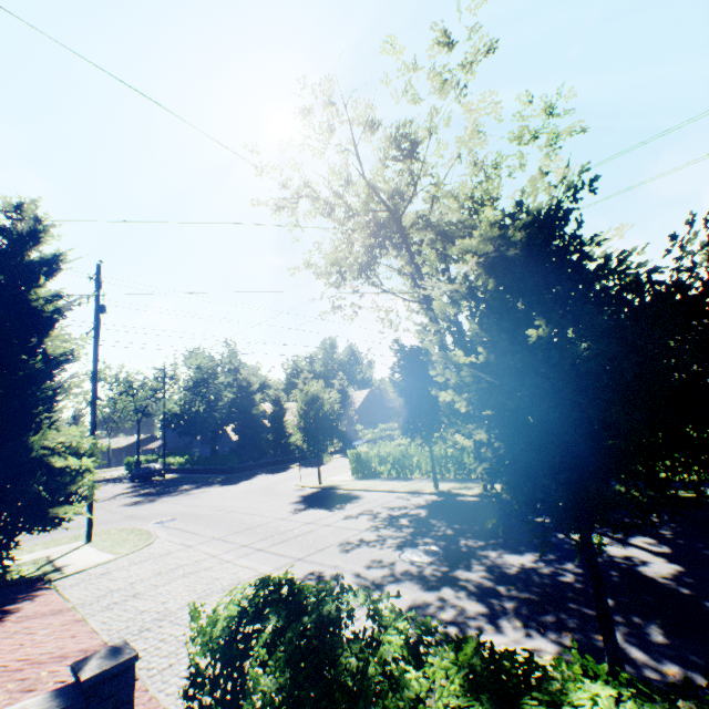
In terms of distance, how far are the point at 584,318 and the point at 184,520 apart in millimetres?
18175

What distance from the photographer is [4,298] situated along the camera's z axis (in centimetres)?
1073

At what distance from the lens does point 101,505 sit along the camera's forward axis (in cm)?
2348

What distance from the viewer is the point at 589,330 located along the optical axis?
11.0 ft

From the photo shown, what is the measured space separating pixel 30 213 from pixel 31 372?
5713 mm

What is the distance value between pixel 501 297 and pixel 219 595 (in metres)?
8.35

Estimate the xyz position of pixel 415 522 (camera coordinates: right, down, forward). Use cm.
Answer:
(205, 561, 1184)

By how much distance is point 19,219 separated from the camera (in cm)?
1123

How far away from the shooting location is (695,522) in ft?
30.0

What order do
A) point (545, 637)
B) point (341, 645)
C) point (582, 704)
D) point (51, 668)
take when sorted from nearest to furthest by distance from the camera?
point (582, 704) → point (341, 645) → point (545, 637) → point (51, 668)

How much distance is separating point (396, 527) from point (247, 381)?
30380 mm

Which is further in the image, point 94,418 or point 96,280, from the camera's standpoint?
point 96,280

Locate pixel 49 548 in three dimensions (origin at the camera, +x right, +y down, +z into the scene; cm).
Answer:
(-1153, 734, 1339)

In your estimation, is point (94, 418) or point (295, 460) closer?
point (94, 418)

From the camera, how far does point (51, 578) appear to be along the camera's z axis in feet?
33.1

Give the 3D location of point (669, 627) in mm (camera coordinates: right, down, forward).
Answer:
(4629, 4011, 5207)

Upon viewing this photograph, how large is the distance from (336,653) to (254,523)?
12722 millimetres

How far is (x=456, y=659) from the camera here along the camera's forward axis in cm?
254

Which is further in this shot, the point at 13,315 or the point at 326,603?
the point at 13,315

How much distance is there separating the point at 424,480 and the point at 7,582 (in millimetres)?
16288

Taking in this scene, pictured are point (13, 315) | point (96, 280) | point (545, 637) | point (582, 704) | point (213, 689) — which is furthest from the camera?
point (96, 280)

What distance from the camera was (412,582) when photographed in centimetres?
750

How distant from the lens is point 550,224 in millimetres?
4473
